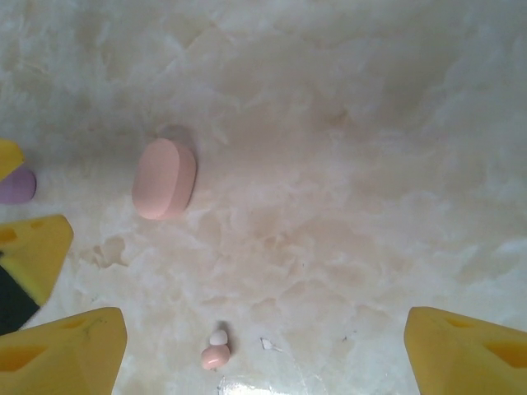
Q1. Find the true width of the pink charging case located at column 165, row 176.
A1. 4.4 centimeters

Q2. Distance of the pink charging case located at column 165, row 176 from the lens?
A2. 22.9 centimeters

